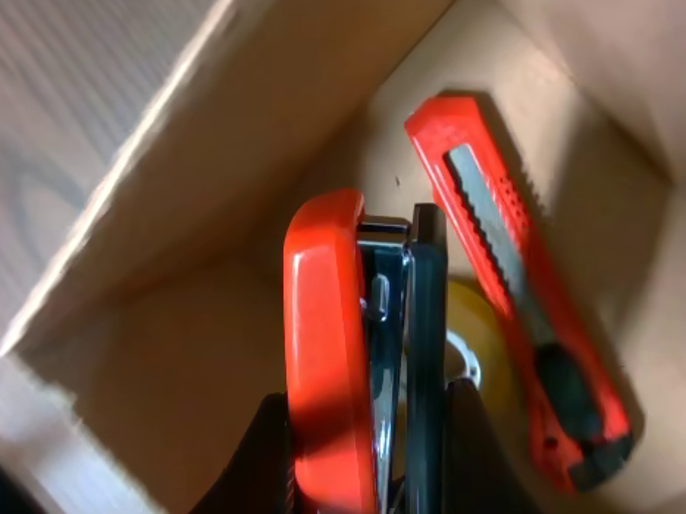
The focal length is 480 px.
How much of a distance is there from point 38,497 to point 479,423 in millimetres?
331

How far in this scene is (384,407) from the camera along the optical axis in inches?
3.01

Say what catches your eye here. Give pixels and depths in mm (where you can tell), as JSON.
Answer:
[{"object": "box", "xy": [322, 138]}, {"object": "stapler", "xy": [329, 359], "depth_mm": 67}]

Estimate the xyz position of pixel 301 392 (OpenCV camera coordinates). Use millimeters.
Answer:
(-6, 19, 68)

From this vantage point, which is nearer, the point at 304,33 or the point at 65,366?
the point at 304,33

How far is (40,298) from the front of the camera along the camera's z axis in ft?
0.32

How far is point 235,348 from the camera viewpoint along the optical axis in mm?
159

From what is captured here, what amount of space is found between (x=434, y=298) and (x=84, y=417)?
0.09 meters

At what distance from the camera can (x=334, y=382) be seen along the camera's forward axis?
0.07 meters

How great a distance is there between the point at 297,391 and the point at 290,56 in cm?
6.5

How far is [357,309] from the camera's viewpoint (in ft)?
0.22

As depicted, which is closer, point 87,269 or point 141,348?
point 87,269

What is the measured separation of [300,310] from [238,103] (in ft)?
0.16

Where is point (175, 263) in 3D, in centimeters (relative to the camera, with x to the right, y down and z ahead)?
(-5.0, 0.2, 14.4)

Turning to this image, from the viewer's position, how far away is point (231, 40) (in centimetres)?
7.6

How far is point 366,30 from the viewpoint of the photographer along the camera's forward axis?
114 mm

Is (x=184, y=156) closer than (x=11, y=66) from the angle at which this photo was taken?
Yes

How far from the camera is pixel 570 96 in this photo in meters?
0.15
